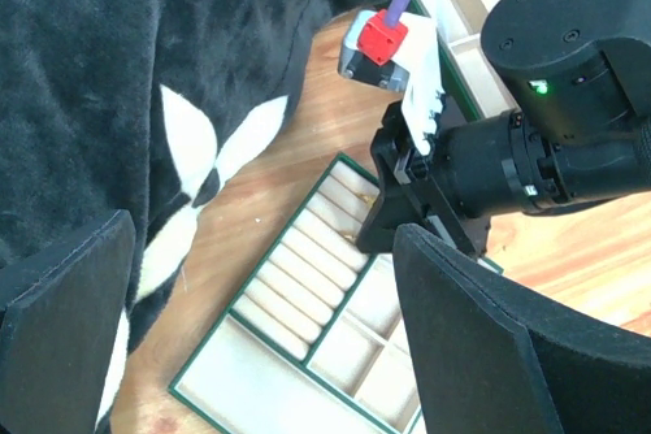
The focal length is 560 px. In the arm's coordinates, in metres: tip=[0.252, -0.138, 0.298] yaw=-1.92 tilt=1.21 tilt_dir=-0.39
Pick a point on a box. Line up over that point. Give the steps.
Box: at (294, 377)
Going straight down, the gripper lands at: (227, 310)
Gap right in the picture ≈ 0.051 m
Gap up in the picture ≈ -0.044 m
Picture right, in the arm's axes = (cos(yaw), sin(yaw)) = (cos(-1.92), sin(-1.92)) = (-0.342, -0.940)
Picture up, in the arm's axes = (-sin(yaw), cos(yaw)) = (0.940, -0.342)
Move = gap right × picture right + gap up × picture up = 0.051 × (-0.342, -0.940) + (-0.044) × (0.940, -0.342) = (-0.059, -0.033) m
New position = tip + move = (0.252, -0.138) + (-0.059, -0.033) = (0.193, -0.171) m
Length of the move = √((-0.059)² + (-0.033)²) = 0.068 m
Lined up already (within 0.02 m)? 0.068 ≥ 0.02, so no
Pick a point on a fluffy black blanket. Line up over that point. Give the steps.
Fluffy black blanket: at (14, 20)
Going straight down, the gripper lands at: (227, 310)
Gap right in the picture ≈ -0.107 m
Gap up in the picture ≈ 0.109 m
Picture right, in the arm's axes = (cos(yaw), sin(yaw)) = (cos(-1.92), sin(-1.92)) = (-0.342, -0.940)
Picture up, in the arm's axes = (-sin(yaw), cos(yaw)) = (0.940, -0.342)
Move = gap right × picture right + gap up × picture up = -0.107 × (-0.342, -0.940) + 0.109 × (0.940, -0.342) = (0.139, 0.063) m
New position = tip + move = (0.252, -0.138) + (0.139, 0.063) = (0.391, -0.075) m
Length of the move = √(0.139² + 0.063²) = 0.153 m
Lined up already (within 0.02 m)? 0.153 ≥ 0.02, so no
